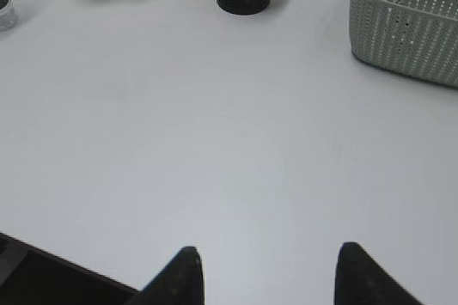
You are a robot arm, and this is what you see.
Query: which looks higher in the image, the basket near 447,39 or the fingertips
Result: In the image, the basket near 447,39 appears higher than the fingertips.
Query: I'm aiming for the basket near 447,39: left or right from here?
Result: Right, as far as I can tell.
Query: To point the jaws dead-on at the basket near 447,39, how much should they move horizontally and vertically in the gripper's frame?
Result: Shift 18.5 cm right and 3.4 cm up.
